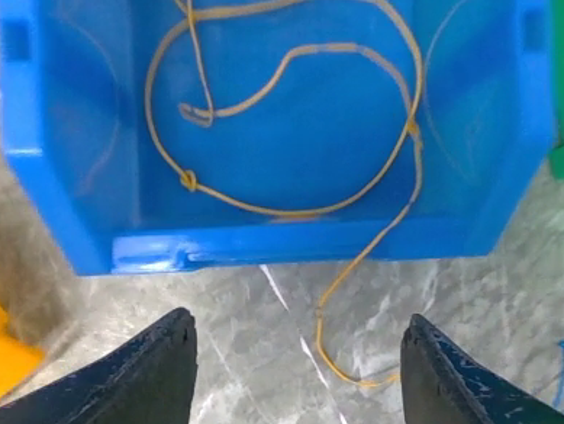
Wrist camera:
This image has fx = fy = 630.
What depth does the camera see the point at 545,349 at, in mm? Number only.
284
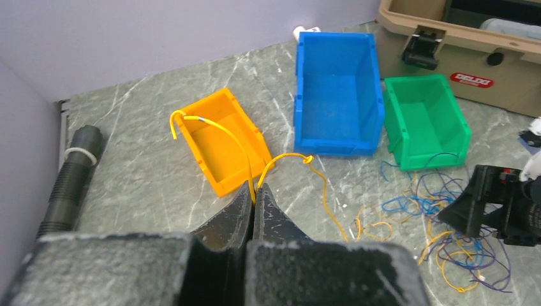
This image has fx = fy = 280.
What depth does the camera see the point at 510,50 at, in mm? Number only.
464
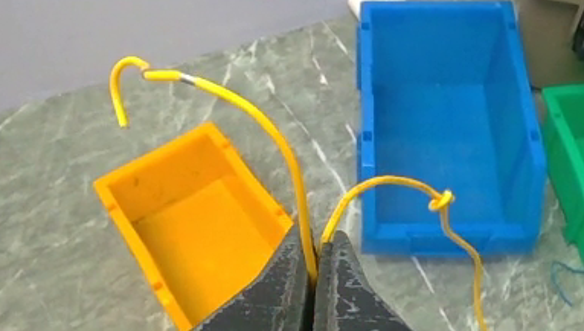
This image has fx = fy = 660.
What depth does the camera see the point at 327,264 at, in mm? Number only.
116
